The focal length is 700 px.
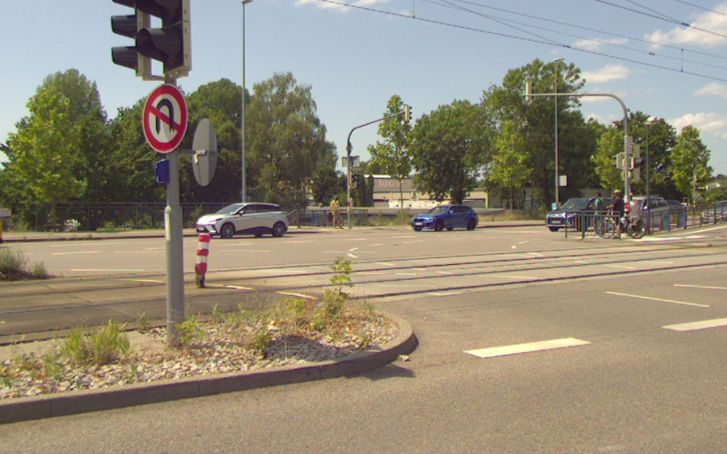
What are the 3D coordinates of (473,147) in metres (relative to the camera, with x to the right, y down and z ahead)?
(12.20, -8.68, 79.76)

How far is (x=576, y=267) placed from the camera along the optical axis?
13575 millimetres

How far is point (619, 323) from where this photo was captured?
792cm

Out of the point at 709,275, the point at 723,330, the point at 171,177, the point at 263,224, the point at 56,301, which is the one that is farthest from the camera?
the point at 171,177

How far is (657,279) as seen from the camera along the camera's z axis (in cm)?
1195

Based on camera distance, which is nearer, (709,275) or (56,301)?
(56,301)

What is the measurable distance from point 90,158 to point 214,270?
165ft

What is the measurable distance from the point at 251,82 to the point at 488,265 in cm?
6283

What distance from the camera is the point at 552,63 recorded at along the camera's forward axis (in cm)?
7655

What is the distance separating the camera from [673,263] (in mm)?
14683

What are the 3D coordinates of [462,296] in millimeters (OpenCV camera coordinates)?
(1253, 858, 9284)

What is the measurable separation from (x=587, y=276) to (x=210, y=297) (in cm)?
660

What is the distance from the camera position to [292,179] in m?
70.1

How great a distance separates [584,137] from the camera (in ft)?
256

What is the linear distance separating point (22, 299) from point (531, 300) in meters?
6.55

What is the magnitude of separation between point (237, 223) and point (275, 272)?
1824cm

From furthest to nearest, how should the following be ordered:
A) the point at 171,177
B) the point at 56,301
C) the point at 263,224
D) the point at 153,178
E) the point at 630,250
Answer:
the point at 171,177 → the point at 153,178 → the point at 263,224 → the point at 630,250 → the point at 56,301

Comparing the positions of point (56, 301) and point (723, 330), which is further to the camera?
point (56, 301)

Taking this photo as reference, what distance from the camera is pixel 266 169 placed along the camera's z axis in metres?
69.1

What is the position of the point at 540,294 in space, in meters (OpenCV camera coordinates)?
(2.35, 0.86, 9.77)

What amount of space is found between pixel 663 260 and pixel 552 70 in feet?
215

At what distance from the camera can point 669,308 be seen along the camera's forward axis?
907cm

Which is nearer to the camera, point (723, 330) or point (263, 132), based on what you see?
point (723, 330)
